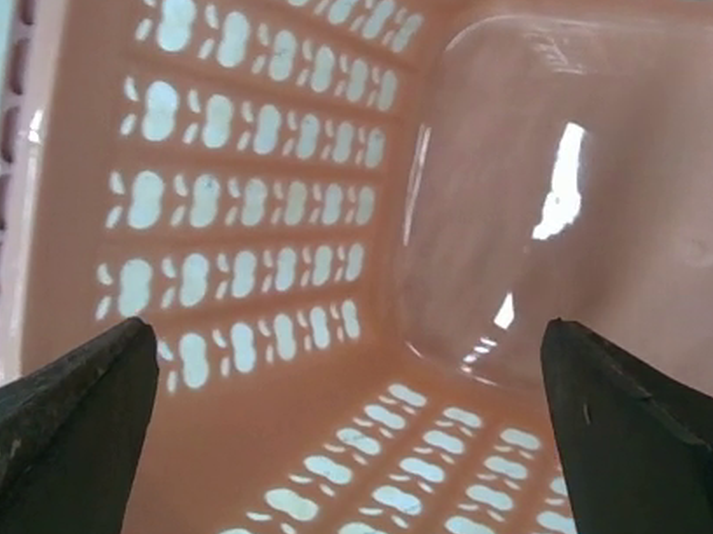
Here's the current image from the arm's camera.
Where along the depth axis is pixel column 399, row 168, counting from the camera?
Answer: 30.1 cm
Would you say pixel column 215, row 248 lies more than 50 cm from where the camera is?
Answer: no
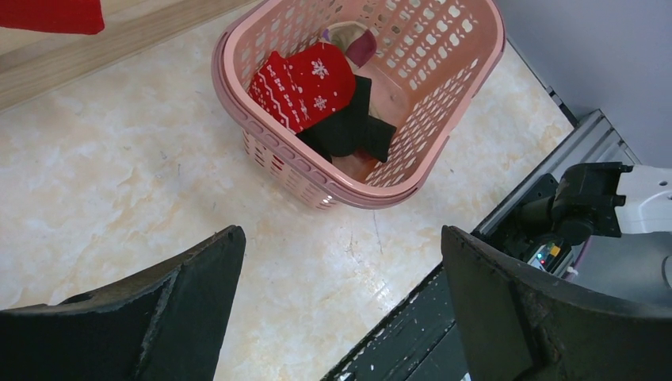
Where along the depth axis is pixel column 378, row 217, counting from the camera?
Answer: 45.5 cm
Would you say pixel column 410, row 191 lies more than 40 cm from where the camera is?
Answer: no
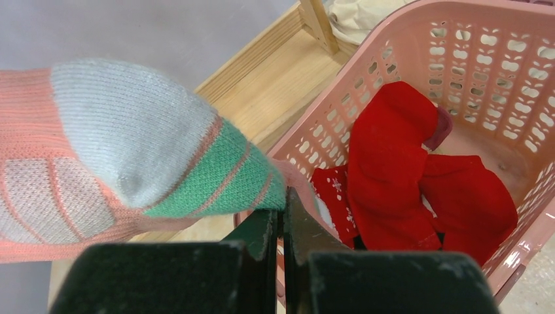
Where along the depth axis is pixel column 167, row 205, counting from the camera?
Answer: 9.8 cm
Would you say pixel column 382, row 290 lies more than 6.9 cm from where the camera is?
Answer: no
